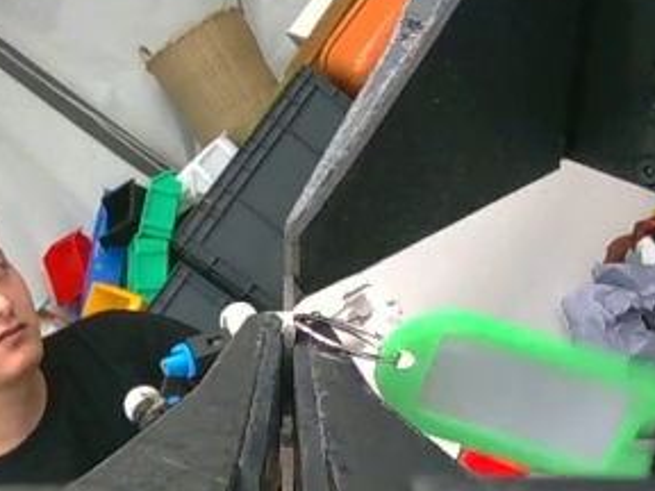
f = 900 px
1. Let me know the depth of the spot at <644, 239>. (in centimeters) Digits only.
250.1
2. Need depth of the spot at <305, 337> from the camera. (in centimeters) Digits only.
13.2
3. Which object, the spot at <360, 110> or the spot at <553, 232>, has more distance to the camera?
spot at <553, 232>
4. Going by depth from the camera, is the spot at <280, 176> the nearer one relative to the spot at <401, 219>?
No.
5. Guess how far the spot at <299, 410> is from the lens. (in centimeters) Digits only.
10.7
